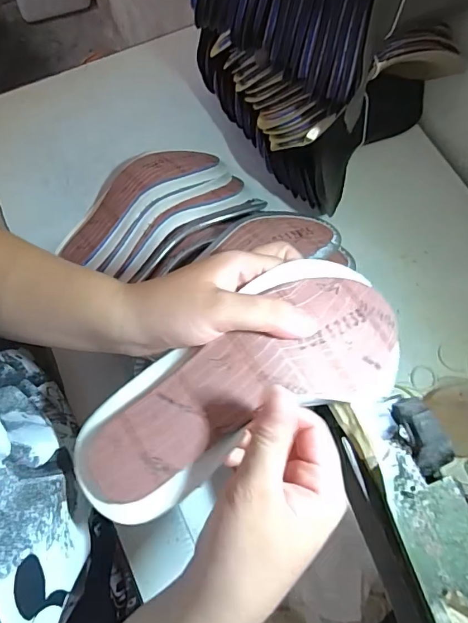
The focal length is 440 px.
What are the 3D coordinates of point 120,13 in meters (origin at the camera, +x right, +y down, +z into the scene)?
(-0.403, -1.029, 1.447)

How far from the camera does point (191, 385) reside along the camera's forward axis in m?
0.283

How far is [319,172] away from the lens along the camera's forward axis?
0.496 meters

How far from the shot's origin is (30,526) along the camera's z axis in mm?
243

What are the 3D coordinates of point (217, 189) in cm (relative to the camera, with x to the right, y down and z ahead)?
(-2.5, -13.5, 48.8)

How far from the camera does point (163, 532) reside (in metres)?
0.423

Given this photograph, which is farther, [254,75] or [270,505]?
[254,75]

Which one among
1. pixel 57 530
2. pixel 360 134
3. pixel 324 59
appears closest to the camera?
pixel 57 530

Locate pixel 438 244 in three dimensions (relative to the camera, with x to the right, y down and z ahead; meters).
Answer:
(0.218, -0.077, 0.549)

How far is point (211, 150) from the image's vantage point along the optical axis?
1.764ft

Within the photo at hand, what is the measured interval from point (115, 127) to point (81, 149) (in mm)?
54

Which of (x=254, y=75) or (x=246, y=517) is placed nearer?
(x=246, y=517)

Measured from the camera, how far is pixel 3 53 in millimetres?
1492

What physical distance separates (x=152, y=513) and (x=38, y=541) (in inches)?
2.69

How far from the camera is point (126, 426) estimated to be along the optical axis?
0.280 meters

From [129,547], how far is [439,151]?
1.836ft

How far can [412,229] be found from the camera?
552mm

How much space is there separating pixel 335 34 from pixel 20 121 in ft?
1.312

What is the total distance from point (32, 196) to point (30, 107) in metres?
0.147

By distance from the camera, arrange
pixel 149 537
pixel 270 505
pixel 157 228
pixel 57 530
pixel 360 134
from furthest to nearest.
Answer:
pixel 360 134
pixel 157 228
pixel 149 537
pixel 57 530
pixel 270 505

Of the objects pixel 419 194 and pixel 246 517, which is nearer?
pixel 246 517

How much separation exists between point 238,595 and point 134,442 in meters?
0.099

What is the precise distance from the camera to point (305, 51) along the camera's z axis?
1.193 ft
